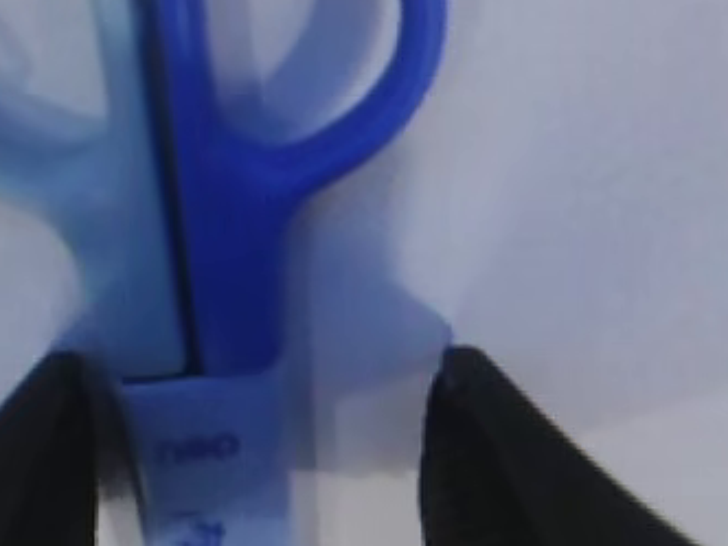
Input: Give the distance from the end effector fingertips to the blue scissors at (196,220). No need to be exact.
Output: Around 26mm
